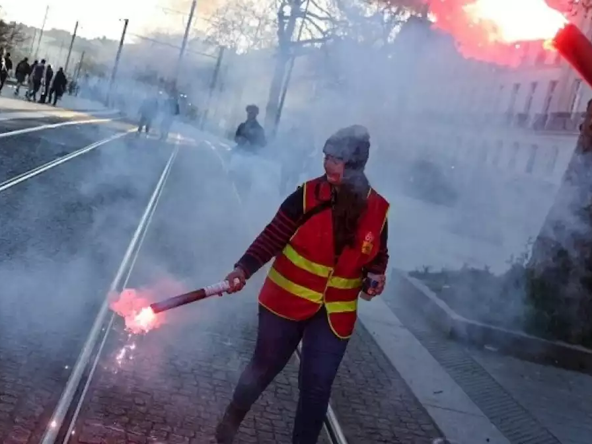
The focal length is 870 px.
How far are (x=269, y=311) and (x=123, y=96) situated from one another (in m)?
54.1

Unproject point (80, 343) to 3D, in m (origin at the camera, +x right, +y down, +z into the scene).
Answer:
(-1.52, 0.86, 6.26)

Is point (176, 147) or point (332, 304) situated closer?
point (332, 304)

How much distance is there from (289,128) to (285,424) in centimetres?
1598

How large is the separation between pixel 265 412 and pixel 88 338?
1537mm

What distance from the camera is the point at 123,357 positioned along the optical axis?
20.4ft

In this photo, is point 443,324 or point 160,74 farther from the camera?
point 160,74

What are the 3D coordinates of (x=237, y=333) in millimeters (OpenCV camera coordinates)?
(-506, 966, 7620)

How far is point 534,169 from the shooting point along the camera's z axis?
32.1m

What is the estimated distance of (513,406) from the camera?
7318mm

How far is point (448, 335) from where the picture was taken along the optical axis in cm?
930

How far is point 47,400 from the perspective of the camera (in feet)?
16.6

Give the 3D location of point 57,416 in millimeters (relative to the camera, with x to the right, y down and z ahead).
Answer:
(-1307, 1066, 4866)

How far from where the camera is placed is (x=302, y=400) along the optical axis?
15.0 feet

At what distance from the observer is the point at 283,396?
608 cm

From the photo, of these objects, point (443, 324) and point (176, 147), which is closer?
point (443, 324)

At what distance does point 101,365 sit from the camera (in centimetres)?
591

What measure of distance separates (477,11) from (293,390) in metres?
3.22

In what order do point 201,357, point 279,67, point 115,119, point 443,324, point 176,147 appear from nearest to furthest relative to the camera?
point 201,357 → point 443,324 → point 279,67 → point 176,147 → point 115,119

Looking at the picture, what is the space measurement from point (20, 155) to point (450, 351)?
9976mm

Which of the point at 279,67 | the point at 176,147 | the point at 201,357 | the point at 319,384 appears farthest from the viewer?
the point at 176,147

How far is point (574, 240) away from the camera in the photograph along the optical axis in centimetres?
988

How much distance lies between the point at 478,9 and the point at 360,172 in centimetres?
107
